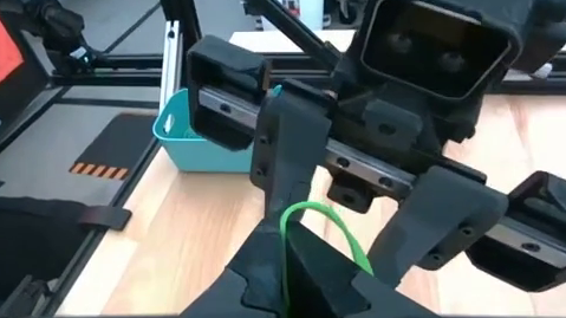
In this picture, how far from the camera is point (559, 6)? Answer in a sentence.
Along the camera's viewing axis, point (559, 6) is 128 millimeters out.
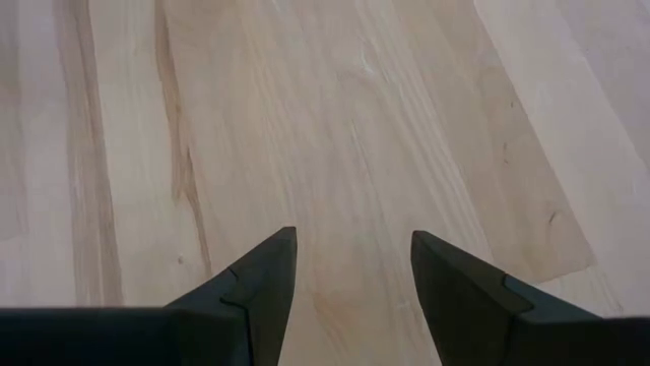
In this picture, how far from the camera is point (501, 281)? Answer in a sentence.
Along the camera's viewing axis, point (501, 281) is 71 millimeters out.
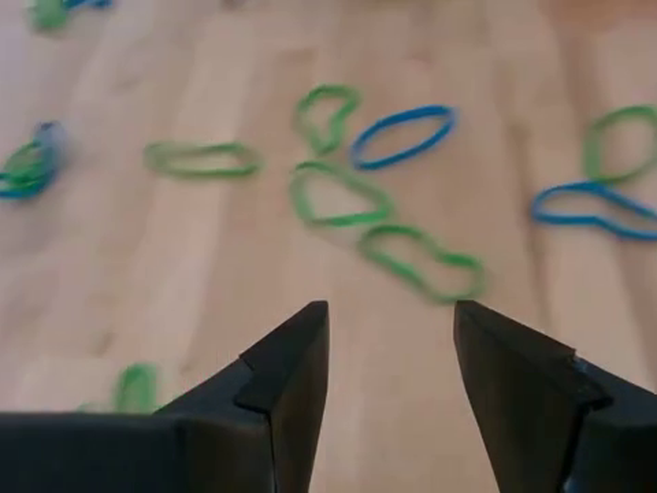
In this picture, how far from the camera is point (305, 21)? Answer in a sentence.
Along the camera's viewing axis, point (305, 21) is 371 millimeters out.
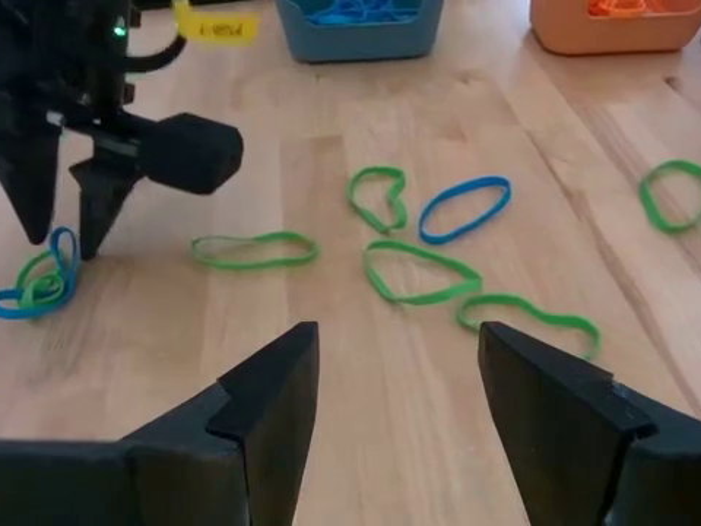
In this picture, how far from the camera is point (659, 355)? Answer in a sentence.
Along the camera's viewing axis, point (659, 355) is 234 millimeters out.
